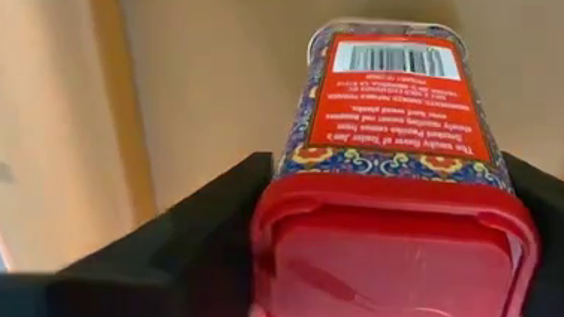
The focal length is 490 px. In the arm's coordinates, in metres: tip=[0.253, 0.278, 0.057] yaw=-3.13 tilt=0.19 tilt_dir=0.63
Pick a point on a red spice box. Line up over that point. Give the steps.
Red spice box: pixel (395, 234)
Going straight down, the gripper lands at: (379, 171)
Error right in the image: about 0.005 m
Error up in the image: about 0.012 m, ignoring height (the point only appears below the landing spot because of the viewpoint)
Image right, in the arm's axes = (cos(yaw), sin(yaw)) = (cos(-3.13), sin(-3.13)) = (-1.000, -0.012)
Image up, in the arm's axes = (-sin(yaw), cos(yaw)) = (0.012, -1.000)
Move = error right * image right + error up * image up = 0.005 * (-1.000, -0.012) + 0.012 * (0.012, -1.000) = (-0.005, -0.012) m
Target = tip + move = (0.253, 0.278) + (-0.005, -0.012) = (0.248, 0.266) m
Length of the move = sqrt((-0.005)^2 + (-0.012)^2) = 0.013 m
Lined up before moving (within 0.02 m)? 0.013 < 0.02, so yes
